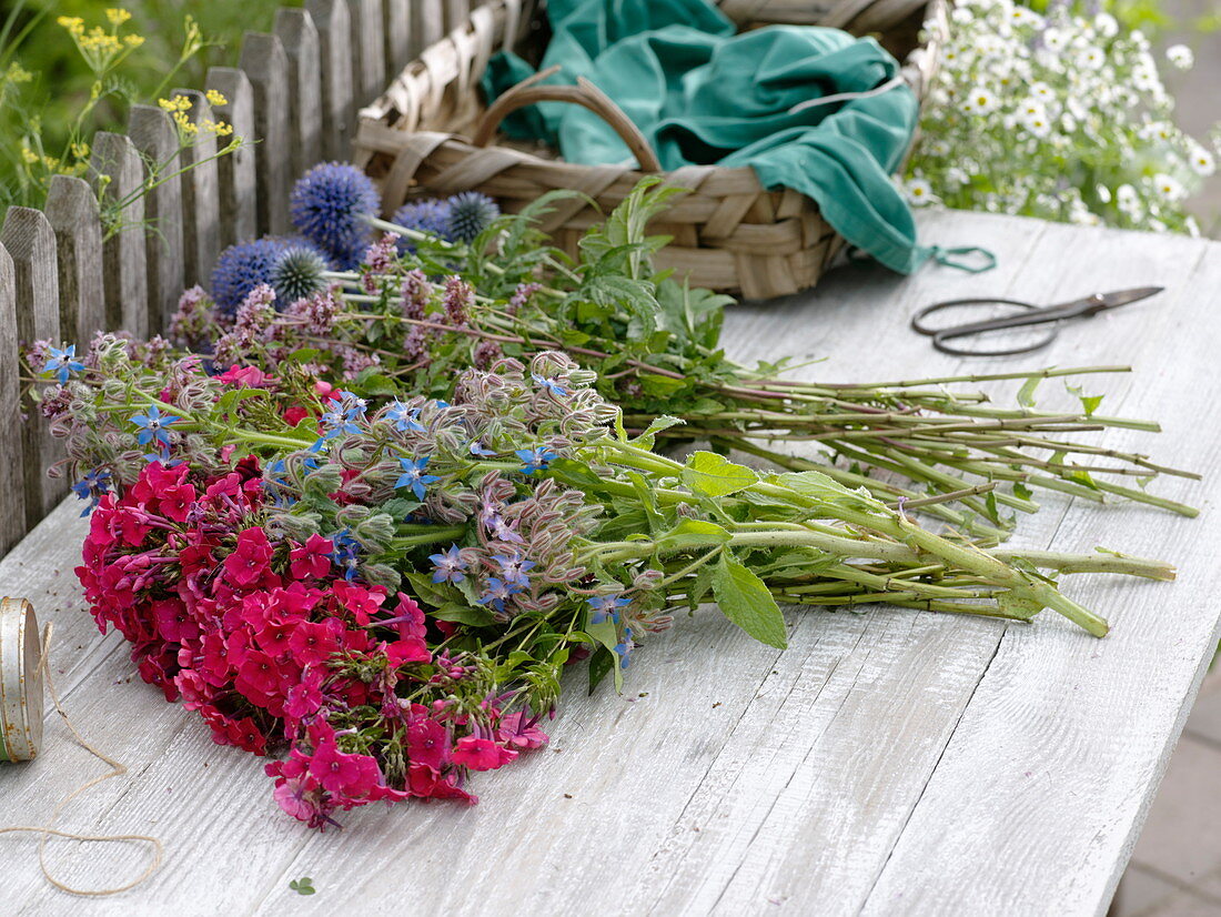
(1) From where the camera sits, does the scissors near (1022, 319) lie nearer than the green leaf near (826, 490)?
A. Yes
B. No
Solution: B.
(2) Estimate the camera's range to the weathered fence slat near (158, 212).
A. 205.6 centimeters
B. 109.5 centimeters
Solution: B.
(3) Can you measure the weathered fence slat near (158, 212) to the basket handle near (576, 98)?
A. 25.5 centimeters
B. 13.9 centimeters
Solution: A.
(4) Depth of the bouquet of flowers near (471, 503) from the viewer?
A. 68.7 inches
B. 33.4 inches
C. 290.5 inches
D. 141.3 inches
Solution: B.
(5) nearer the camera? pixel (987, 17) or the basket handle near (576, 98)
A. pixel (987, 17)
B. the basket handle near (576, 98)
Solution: B.
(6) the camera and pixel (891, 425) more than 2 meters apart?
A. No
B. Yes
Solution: A.
